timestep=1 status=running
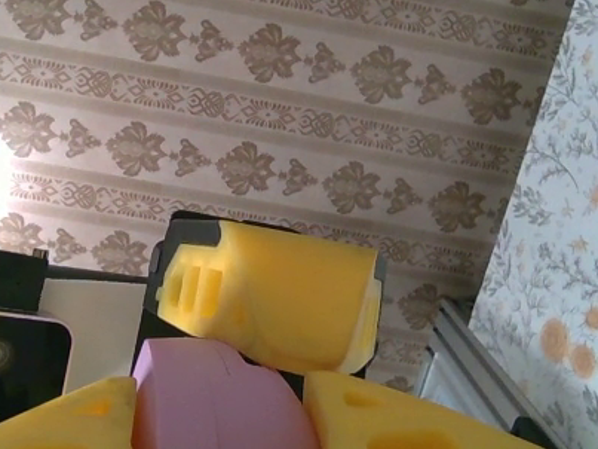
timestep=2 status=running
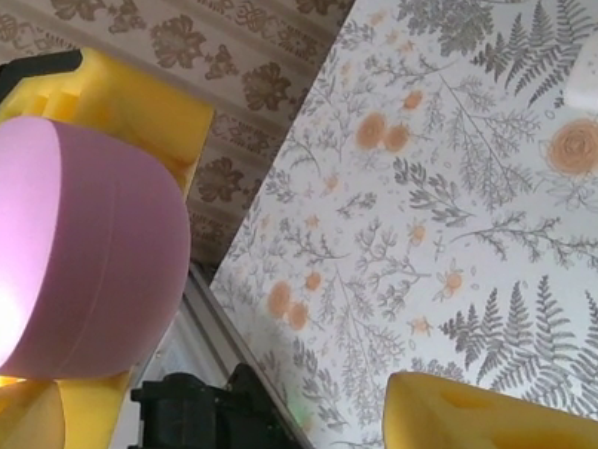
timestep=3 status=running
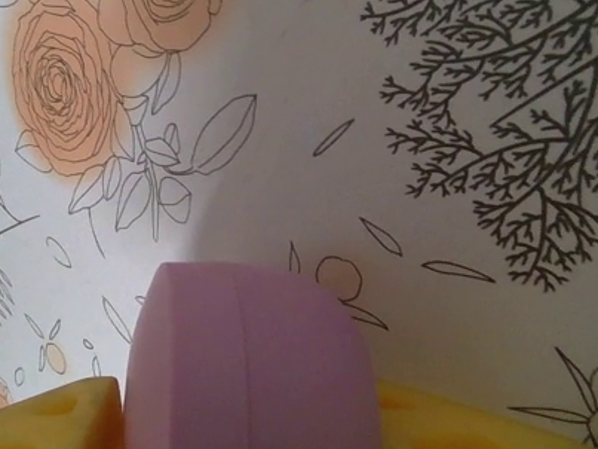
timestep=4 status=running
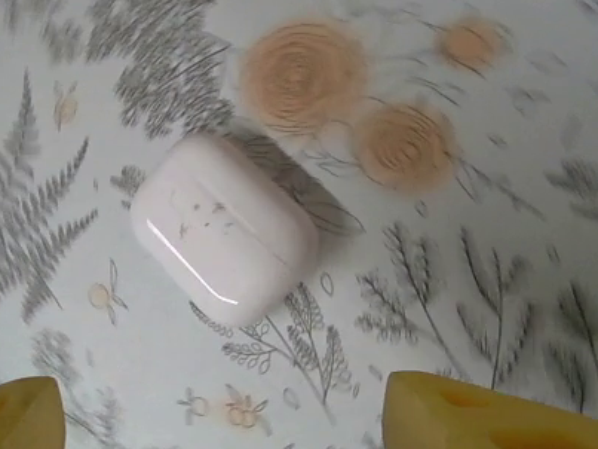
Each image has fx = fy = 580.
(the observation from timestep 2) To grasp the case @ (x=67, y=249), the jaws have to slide left.
